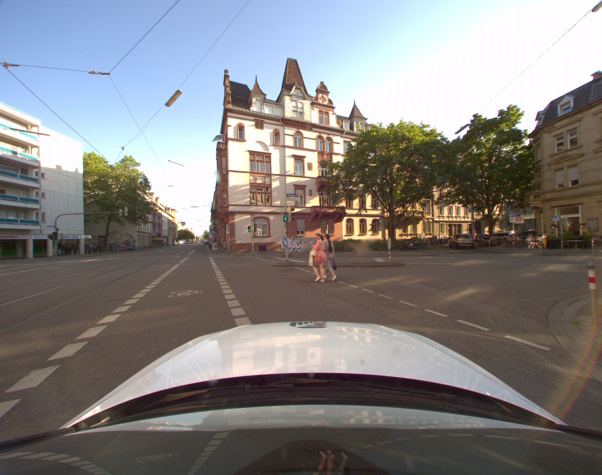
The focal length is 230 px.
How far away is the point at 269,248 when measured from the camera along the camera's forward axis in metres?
28.3

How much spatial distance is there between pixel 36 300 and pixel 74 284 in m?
2.93

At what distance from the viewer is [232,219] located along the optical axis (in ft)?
87.3

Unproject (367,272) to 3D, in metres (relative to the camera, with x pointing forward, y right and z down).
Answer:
(9.70, 2.69, 1.57)

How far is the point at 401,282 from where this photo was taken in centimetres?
760

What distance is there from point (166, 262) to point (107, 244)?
154 ft

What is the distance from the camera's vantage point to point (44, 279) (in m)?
10.3

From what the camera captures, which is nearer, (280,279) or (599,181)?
(280,279)

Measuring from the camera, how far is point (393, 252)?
21.0m

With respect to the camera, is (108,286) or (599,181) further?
(599,181)

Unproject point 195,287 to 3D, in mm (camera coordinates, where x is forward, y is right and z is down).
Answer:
(7218, -3522, 1628)

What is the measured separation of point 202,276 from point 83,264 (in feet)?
51.4

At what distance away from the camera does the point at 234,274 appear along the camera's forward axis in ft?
32.3

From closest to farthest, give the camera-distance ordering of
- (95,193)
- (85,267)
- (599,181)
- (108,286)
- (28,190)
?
(108,286) → (85,267) → (599,181) → (28,190) → (95,193)

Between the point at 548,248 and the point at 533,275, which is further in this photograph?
the point at 548,248

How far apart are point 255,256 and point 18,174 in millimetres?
35789

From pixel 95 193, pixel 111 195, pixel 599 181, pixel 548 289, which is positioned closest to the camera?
pixel 548 289

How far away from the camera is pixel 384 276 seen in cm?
876

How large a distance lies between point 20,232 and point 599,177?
207ft

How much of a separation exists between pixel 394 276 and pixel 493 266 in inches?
232

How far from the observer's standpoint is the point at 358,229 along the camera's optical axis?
33968 millimetres

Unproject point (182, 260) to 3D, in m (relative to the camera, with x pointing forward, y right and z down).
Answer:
(18.70, -10.17, 1.96)

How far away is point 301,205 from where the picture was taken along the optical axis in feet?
101
